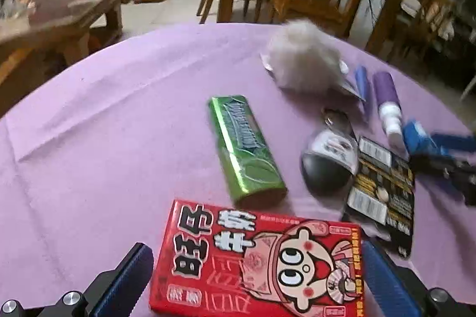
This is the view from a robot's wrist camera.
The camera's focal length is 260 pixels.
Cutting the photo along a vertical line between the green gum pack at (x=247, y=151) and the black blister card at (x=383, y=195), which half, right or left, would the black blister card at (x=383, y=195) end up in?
Right
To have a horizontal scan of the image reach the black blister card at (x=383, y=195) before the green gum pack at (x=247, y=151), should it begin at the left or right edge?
Right
